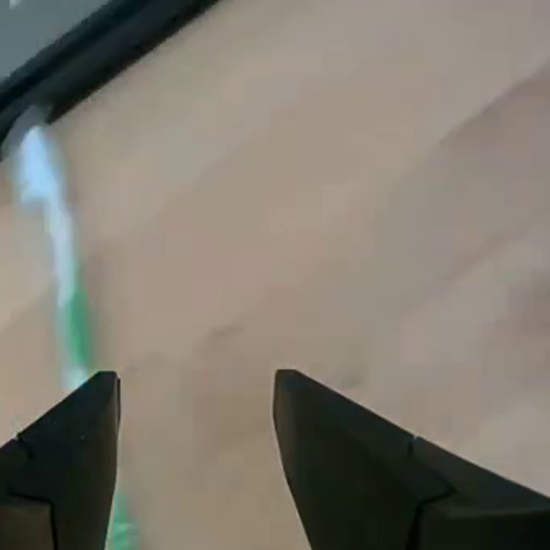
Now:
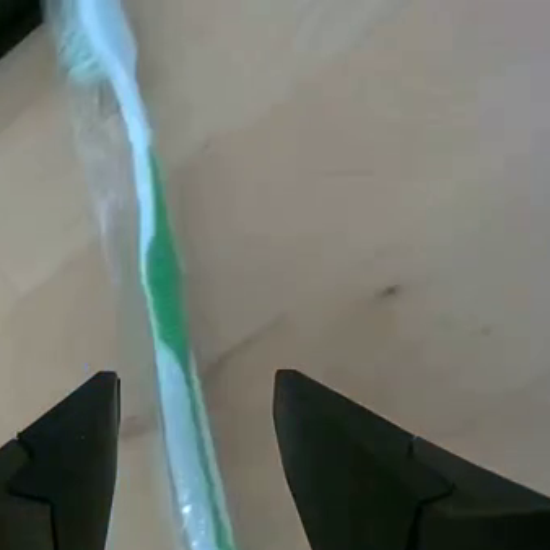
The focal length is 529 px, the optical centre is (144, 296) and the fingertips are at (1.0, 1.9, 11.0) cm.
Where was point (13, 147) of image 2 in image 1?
out of view
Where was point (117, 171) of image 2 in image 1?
[47, 259]
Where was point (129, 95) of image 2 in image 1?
[57, 210]
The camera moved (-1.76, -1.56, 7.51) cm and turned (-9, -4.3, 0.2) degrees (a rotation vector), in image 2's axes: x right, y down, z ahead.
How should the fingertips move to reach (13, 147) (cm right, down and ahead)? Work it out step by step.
Match in image 1: out of view, so can't triangulate
Estimated depth ≈ 16.0 cm
Right of the camera = (x − centre x) × depth ÷ focal length = (13 − 144) × 16.0 ÷ 529 = -4.0 cm
Down from the camera = (y − centre y) × depth ÷ focal length = (147 − 296) × 16.0 ÷ 529 = -4.5 cm
Offset = (right, down, depth) − fingertips = (-4.0, -4.5, 16.0) − (1.0, 1.9, 11.0) = (-5.0, -6.4, 5.0) cm
Between the fingers? no
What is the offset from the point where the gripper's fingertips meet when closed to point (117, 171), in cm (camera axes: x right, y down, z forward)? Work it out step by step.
Match in image 1: (47, 259)
Lens distortion: small
Without the rotation = (47, 259) rotated by (9, 4.3, -0.2) degrees = (86, 175)
Parallax in x = 86 − 117 = -31 px
Pixels from centre = 86 − 144 = -58 px
Depth = (focal length × move right − pixels from centre × move ahead) ÷ parallax = (529 × (-1.76) − (-58) × 7.51) ÷ (-31) = (-931.04 − (-435.58)) ÷ (-31) = -495.46 ÷ (-31) = 16.0 cm
Right of the camera = (x − centre x) × depth ÷ focal length = (117 − 144) × 16.0 ÷ 529 = -0.8 cm
Down from the camera = (y − centre y) × depth ÷ focal length = (171 − 296) × 16.0 ÷ 529 = -3.8 cm
Offset = (right, down, depth) − fingertips = (-0.8, -3.8, 16.0) − (1.0, 1.9, 11.0) = (-1.8, -5.7, 5.0) cm
Between the fingers? no
